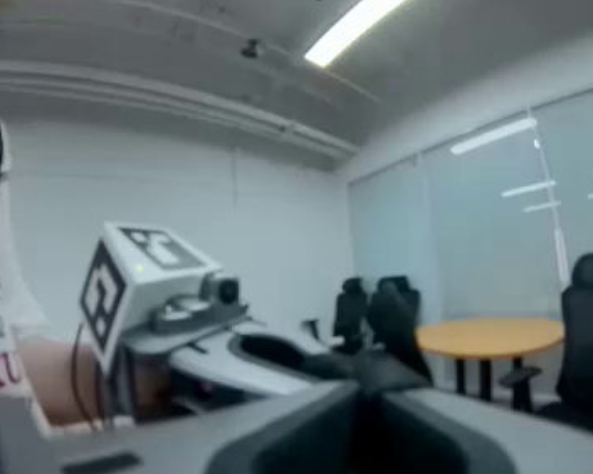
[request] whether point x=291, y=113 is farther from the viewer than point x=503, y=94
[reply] Yes.
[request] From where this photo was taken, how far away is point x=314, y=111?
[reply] 3.23 m.
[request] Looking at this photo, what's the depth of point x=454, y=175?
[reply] 1.93 m.
